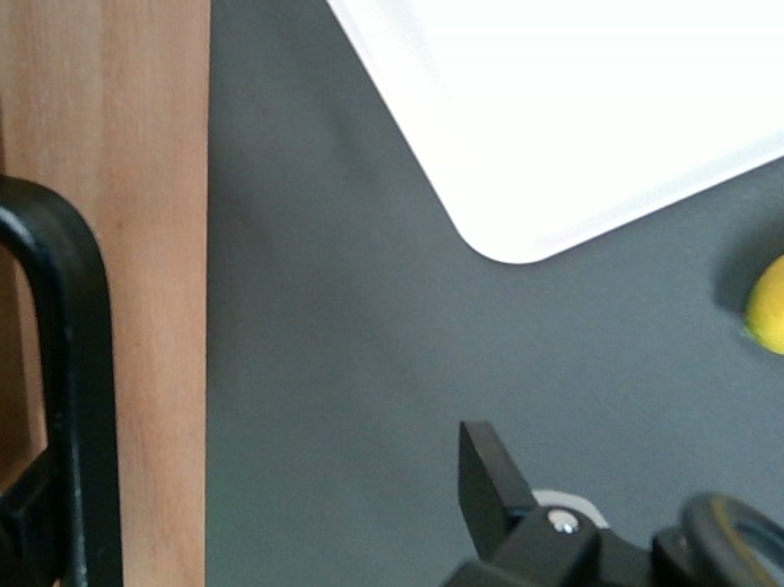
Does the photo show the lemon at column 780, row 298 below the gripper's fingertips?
No.
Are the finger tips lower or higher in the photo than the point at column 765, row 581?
In the photo, the finger tips appear higher than the point at column 765, row 581.
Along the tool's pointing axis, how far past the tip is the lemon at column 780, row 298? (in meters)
Around 0.122 m forward.
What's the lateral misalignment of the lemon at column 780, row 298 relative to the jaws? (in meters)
Roughly 0.223 m to the right.
